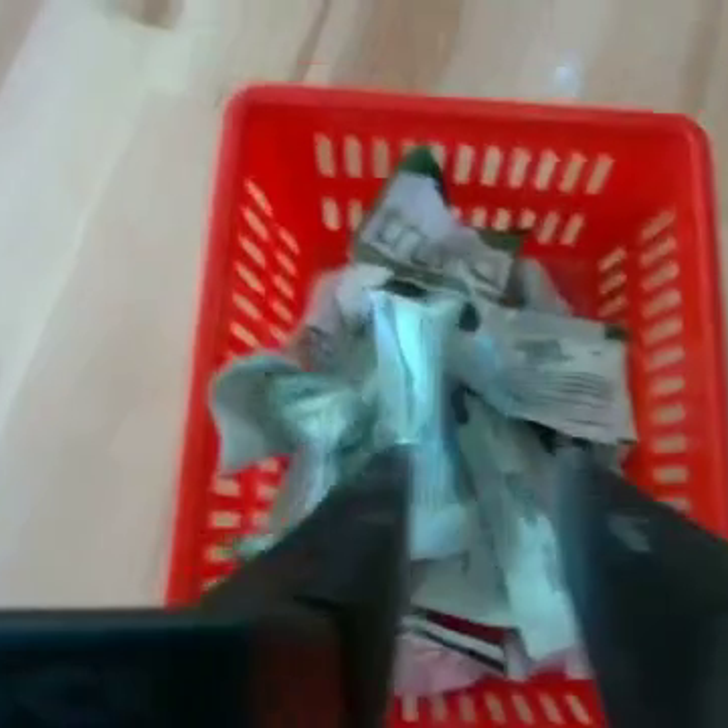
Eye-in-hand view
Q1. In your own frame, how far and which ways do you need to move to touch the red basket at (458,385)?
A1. 0.2in to the left; 0.0in up; 1.8in forward

